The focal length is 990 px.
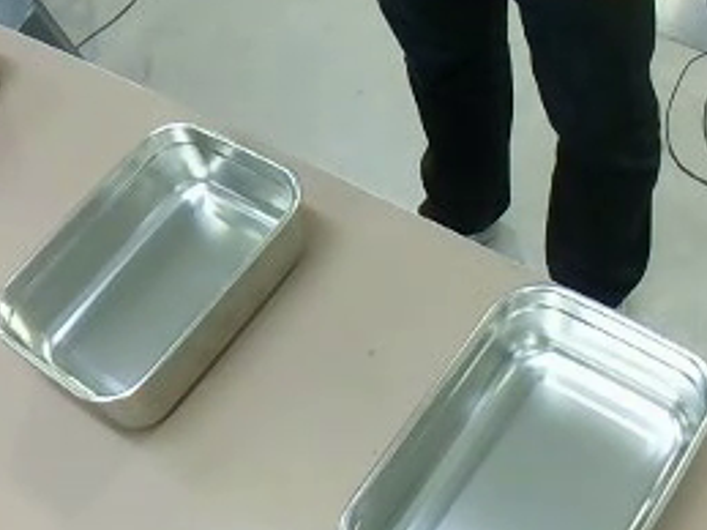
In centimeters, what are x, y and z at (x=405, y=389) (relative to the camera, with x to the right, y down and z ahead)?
(3.0, 7.0, 55.3)

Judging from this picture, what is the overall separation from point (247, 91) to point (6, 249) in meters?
1.398

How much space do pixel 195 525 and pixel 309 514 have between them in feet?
0.215

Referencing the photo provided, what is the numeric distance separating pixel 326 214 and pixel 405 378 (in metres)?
0.132

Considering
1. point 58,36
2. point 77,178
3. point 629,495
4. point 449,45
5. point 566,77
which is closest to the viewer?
point 629,495

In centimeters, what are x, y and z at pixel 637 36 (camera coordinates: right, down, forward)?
(32.4, -26.2, 107.4)

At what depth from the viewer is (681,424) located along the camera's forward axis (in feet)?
1.639

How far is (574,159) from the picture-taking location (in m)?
1.267

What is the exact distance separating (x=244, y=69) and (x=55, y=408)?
1.563 metres

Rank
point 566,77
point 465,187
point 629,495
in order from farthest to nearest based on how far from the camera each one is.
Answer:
point 465,187
point 566,77
point 629,495

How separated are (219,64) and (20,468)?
1623 millimetres

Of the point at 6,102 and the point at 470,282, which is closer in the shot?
the point at 470,282

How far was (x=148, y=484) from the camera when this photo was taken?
1.789 ft

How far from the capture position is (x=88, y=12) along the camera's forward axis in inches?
90.47

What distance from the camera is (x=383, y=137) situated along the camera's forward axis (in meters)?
1.881

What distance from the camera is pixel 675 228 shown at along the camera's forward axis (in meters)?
1.640

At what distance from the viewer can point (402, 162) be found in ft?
6.025

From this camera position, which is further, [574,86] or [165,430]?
[574,86]

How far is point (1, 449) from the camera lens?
576mm

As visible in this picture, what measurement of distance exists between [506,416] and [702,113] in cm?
141.7

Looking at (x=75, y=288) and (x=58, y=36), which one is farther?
(x=58, y=36)

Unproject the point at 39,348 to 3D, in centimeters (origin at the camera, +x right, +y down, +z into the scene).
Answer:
(-19.5, 5.0, 59.0)

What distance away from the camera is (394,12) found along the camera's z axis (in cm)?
124.9
